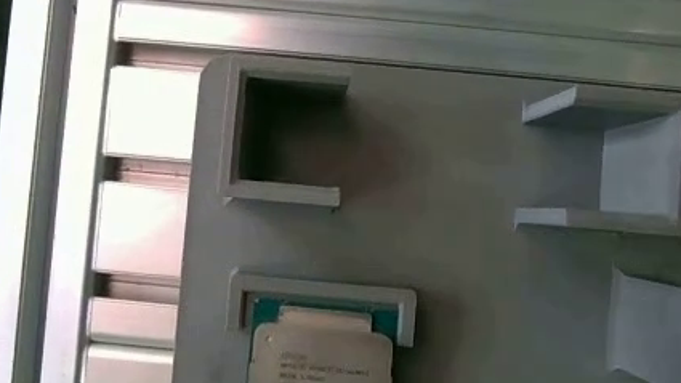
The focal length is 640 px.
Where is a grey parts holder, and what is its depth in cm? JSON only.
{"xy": [636, 159], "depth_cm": 18.8}
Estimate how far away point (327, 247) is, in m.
0.209
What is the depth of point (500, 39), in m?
0.216
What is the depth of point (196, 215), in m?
0.210
